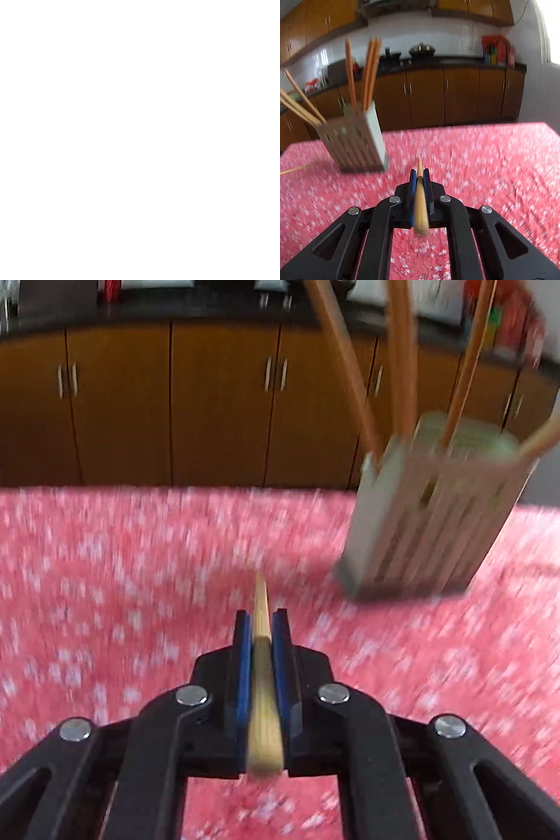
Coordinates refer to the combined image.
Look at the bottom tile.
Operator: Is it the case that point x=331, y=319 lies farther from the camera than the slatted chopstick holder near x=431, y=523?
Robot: No
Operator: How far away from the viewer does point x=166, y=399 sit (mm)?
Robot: 1194 mm
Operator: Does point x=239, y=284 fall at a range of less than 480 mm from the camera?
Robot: No
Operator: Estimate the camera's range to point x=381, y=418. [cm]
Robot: 140.5 cm
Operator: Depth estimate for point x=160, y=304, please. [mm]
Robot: 1134 mm
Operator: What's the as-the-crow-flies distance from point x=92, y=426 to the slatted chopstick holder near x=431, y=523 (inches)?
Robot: 51.4 in
